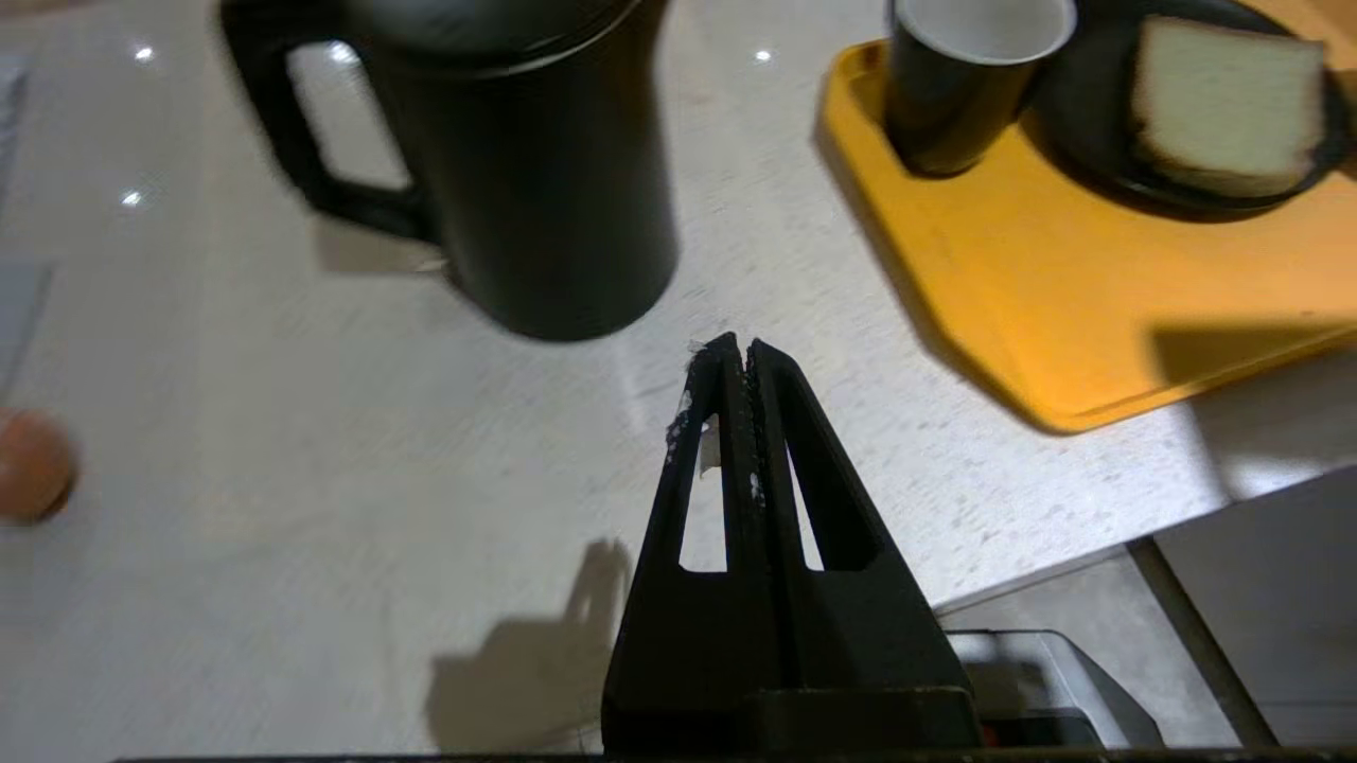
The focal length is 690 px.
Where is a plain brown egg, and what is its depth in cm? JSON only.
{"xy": [31, 463], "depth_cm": 32.4}
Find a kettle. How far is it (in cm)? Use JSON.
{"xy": [531, 158], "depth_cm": 26.6}
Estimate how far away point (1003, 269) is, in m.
0.404
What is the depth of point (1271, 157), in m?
0.414
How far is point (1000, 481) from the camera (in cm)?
34.8
